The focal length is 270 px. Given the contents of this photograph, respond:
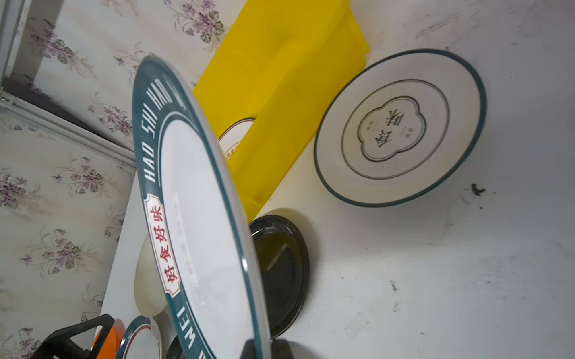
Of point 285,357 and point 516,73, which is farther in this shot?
point 516,73

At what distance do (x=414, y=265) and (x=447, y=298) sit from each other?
0.116ft

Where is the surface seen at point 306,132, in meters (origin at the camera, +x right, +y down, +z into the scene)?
(0.025, -0.062, 0.401)

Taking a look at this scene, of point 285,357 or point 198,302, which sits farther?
point 198,302

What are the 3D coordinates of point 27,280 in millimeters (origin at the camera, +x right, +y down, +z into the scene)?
(-648, 234, 602)

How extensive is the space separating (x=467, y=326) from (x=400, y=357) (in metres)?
0.061

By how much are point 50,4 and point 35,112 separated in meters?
0.305

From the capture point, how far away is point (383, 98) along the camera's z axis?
356 mm

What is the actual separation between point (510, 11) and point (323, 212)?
26.8cm

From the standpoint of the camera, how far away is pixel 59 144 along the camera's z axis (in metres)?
0.744

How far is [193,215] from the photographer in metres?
0.163

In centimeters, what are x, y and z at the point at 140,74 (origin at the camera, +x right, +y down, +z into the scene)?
(-8.1, -5.4, 14.5)

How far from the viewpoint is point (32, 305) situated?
59.7 cm

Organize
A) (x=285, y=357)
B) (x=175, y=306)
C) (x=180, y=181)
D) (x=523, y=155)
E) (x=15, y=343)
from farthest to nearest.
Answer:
(x=15, y=343)
(x=523, y=155)
(x=175, y=306)
(x=180, y=181)
(x=285, y=357)

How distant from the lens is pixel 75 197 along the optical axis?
0.740 meters

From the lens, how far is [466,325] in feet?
0.735

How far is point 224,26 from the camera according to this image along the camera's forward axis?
1.841 feet

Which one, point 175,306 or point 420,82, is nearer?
point 175,306

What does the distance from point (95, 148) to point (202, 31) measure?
52.6 cm

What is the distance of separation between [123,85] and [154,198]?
2.109 feet

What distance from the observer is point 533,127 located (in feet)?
0.828

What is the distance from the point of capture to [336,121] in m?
0.386

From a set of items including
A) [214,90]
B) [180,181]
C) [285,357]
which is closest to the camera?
[285,357]
